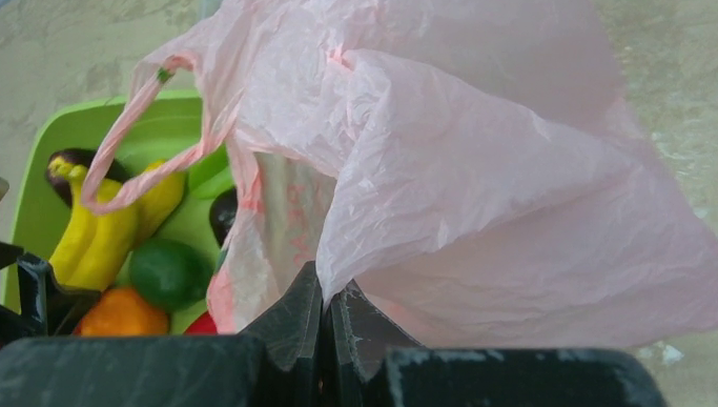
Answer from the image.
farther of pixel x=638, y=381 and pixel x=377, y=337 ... Pixel x=377, y=337.
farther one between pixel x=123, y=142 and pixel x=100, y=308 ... Pixel x=123, y=142.
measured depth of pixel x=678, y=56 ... 32.5 cm.
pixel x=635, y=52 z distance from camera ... 33.6 cm.
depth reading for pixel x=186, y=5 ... 54.3 cm.
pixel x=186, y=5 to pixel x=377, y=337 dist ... 57.3 cm.
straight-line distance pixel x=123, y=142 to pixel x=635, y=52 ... 51.0 cm.
